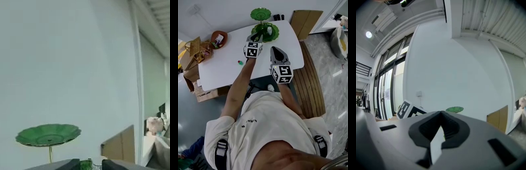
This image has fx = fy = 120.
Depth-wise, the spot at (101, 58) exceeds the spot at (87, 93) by 14.7 centimeters.
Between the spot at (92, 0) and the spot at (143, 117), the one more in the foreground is the spot at (92, 0).
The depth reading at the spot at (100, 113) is 88.9 centimeters.
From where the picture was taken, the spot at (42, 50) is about 59.9 centimeters away.
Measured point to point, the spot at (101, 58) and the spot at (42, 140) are 78.8 centimeters apart.
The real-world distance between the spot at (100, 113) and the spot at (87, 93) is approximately 19.4 centimeters.
